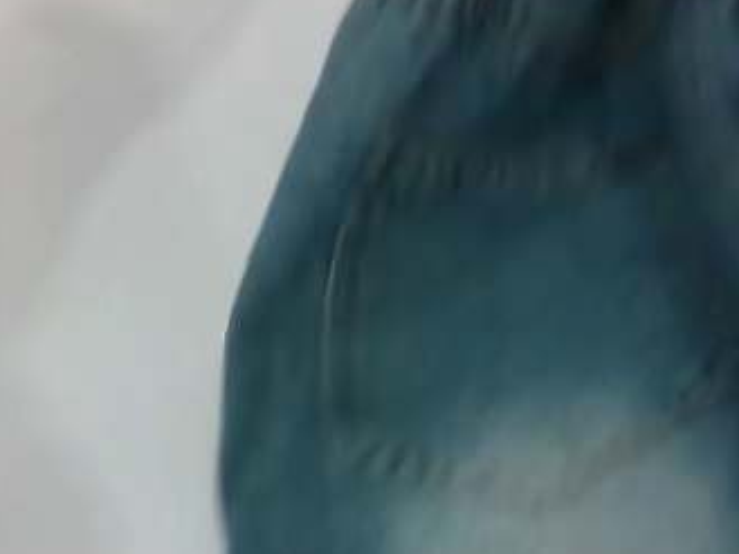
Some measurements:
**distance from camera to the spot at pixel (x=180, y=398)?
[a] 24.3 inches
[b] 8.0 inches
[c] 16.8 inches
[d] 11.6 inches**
[c] 16.8 inches

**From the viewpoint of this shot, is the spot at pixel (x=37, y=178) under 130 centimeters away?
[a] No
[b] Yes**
[b] Yes

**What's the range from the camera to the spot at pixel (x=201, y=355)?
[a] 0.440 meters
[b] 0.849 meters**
[a] 0.440 meters

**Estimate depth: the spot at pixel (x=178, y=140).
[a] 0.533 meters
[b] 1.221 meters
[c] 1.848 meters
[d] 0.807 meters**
[a] 0.533 meters

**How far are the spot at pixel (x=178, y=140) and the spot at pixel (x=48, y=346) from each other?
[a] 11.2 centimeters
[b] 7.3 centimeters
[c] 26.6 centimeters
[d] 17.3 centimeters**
[a] 11.2 centimeters

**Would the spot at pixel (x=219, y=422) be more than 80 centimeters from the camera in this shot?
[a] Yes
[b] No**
[b] No

